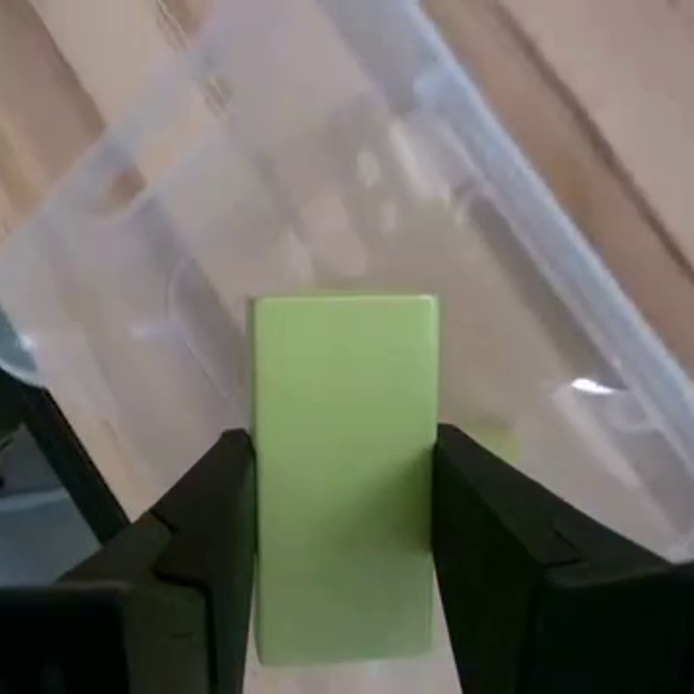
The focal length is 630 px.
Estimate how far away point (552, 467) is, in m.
0.206
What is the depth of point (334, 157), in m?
0.212
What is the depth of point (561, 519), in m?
0.072
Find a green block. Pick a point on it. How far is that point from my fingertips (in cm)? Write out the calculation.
Where the fingertips would meet: at (337, 455), depth ≈ 10.9 cm
Green block: at (347, 347), depth ≈ 9.7 cm
Forward = object depth − fingertip depth = 9.7 − 10.9 = -1.2 cm
Right of the fingertips ≈ 0.0 cm
Down from the fingertips ≈ -1.9 cm
Straight-line distance = √(forward² + right² + down²) = √((-1.2)² + 0.0² + (-1.9)²) = 2.2 cm
